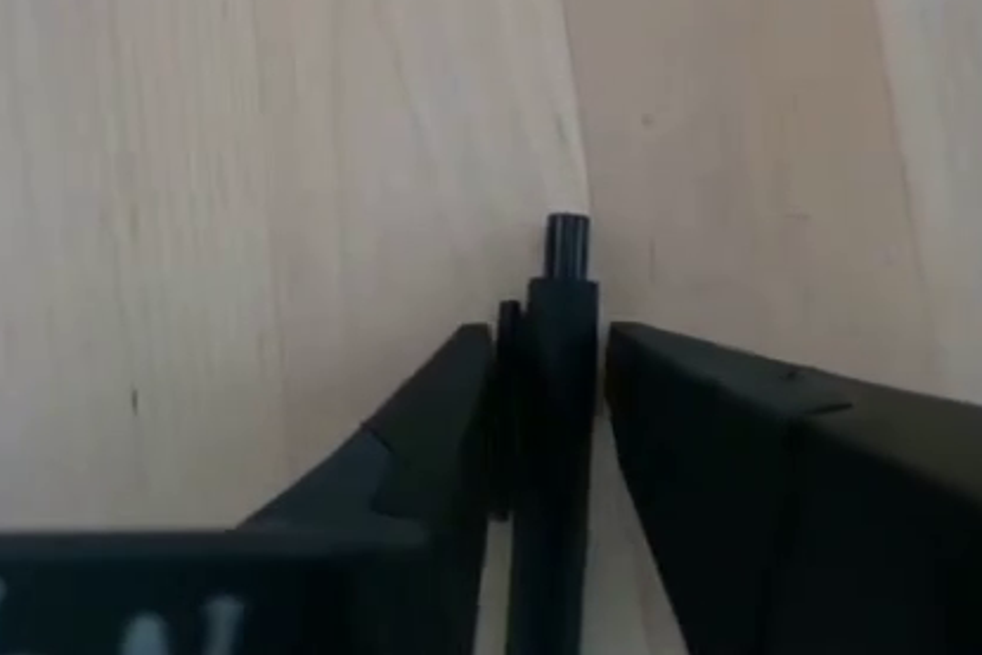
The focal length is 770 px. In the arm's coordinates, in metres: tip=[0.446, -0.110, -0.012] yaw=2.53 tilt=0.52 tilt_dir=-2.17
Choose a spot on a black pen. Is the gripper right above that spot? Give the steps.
Black pen: at (561, 318)
Going straight down, the gripper lands at: (559, 368)
Error right in the picture ≈ 0.000 m
Error up in the picture ≈ 0.006 m
Picture right, in the arm's axes = (cos(yaw), sin(yaw)) = (cos(2.53), sin(2.53)) = (-0.819, 0.574)
Picture up, in the arm's axes = (-sin(yaw), cos(yaw)) = (-0.574, -0.819)
Move = error right · picture right + error up · picture up = 0.000 · (-0.819, 0.574) + 0.006 · (-0.574, -0.819) = (-0.003, -0.005) m
Goal = tip + move = (0.446, -0.110) + (-0.003, -0.005) = (0.443, -0.115) m
Length of the move = √((-0.003)² + (-0.005)²) = 0.006 m
Lined up (within 0.02 m)? 0.006 < 0.02, so yes
